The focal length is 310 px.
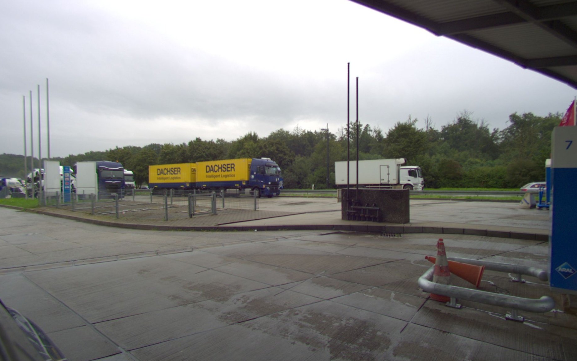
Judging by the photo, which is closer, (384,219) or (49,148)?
(384,219)

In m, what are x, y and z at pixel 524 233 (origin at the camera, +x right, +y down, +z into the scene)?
(5.84, 1.27, 7.85)

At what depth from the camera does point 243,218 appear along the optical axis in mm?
11821

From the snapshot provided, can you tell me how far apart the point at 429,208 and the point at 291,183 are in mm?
34031

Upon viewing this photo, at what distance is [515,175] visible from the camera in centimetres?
3655

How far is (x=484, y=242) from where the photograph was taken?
24.2 feet

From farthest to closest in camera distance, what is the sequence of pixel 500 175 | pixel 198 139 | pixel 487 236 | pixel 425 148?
pixel 198 139 → pixel 425 148 → pixel 500 175 → pixel 487 236

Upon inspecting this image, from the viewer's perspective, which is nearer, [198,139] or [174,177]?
[174,177]

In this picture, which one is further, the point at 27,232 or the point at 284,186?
the point at 284,186

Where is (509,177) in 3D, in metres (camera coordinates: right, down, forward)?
(25.79, -0.39, 36.86)

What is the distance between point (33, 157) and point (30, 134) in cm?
207

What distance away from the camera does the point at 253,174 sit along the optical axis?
31175mm

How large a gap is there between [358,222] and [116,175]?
27284mm

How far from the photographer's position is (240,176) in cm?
3198

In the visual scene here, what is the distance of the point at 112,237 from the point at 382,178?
31929 millimetres

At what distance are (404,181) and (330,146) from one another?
15657mm

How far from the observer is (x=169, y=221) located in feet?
36.2

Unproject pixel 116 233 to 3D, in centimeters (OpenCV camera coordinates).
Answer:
(-546, 162, 969)

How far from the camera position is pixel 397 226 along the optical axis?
9.18 meters

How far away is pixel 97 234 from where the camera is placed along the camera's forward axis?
9.56 meters

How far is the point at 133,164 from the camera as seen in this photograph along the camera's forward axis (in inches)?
2890

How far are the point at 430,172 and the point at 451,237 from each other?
35.8m

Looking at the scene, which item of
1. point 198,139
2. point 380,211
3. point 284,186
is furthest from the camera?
point 198,139
